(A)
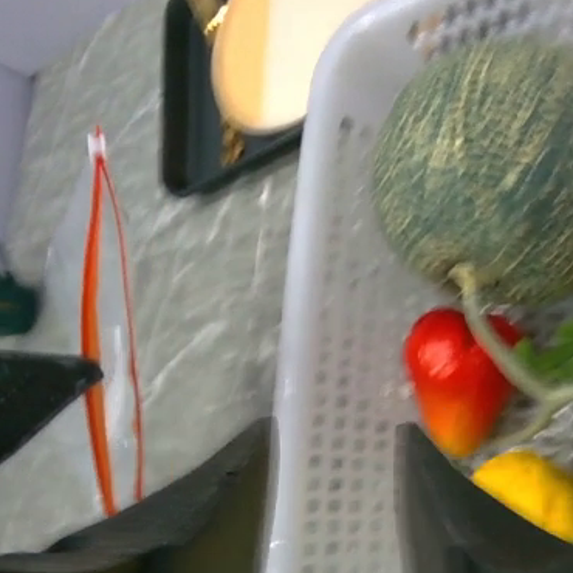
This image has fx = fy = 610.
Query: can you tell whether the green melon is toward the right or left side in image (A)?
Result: right
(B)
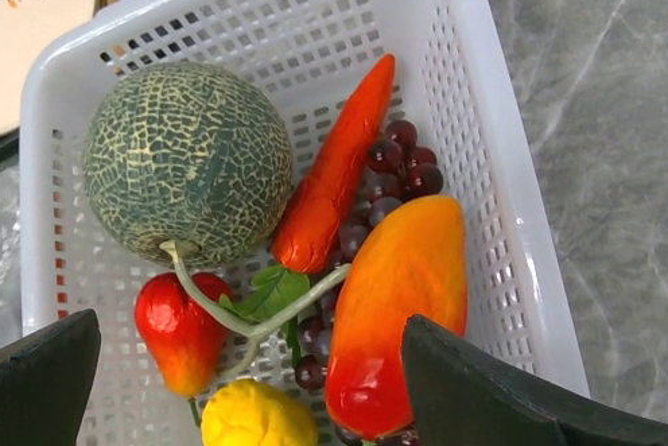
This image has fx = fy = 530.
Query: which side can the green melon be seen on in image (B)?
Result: left
